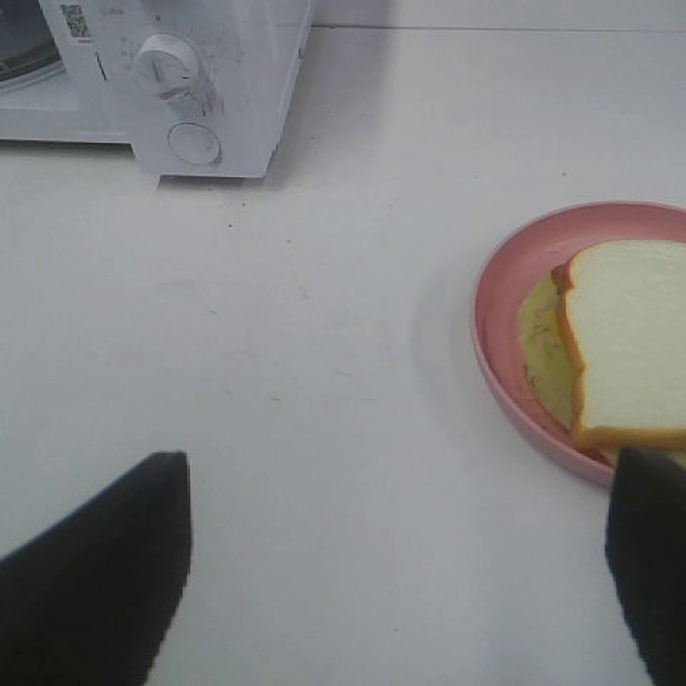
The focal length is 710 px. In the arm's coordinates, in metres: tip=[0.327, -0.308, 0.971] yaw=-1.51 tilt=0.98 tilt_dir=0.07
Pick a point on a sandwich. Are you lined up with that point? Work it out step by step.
Sandwich: at (665, 350)
Going straight down, the gripper lands: below the picture
Offset right in the picture ≈ 0.142 m
Offset up in the picture ≈ 0.154 m
Picture right, in the arm's axes = (cos(yaw), sin(yaw)) = (cos(-1.51), sin(-1.51)) = (0.061, -0.998)
Picture up, in the arm's axes = (-sin(yaw), cos(yaw)) = (0.998, 0.061)
Move = offset right · picture right + offset up · picture up = 0.142 · (0.061, -0.998) + 0.154 · (0.998, 0.061) = (0.162, -0.132) m
Target = tip + move = (0.327, -0.308) + (0.162, -0.132) = (0.489, -0.440) m
Length of the move = √(0.162² + (-0.132)²) = 0.209 m
Lined up (within 0.02 m)? 0.209 ≥ 0.02, so no
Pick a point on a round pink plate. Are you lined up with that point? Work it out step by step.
Round pink plate: at (508, 366)
Going straight down, the gripper lands: below the picture
Offset right in the picture ≈ 0.067 m
Offset up in the picture ≈ 0.170 m
Picture right, in the arm's axes = (cos(yaw), sin(yaw)) = (cos(-1.51), sin(-1.51)) = (0.061, -0.998)
Picture up, in the arm's axes = (-sin(yaw), cos(yaw)) = (0.998, 0.061)
Move = offset right · picture right + offset up · picture up = 0.067 · (0.061, -0.998) + 0.170 · (0.998, 0.061) = (0.174, -0.056) m
Target = tip + move = (0.327, -0.308) + (0.174, -0.056) = (0.501, -0.364) m
Length of the move = √(0.174² + (-0.056)²) = 0.183 m
Lined up (within 0.02 m)? 0.183 ≥ 0.02, so no
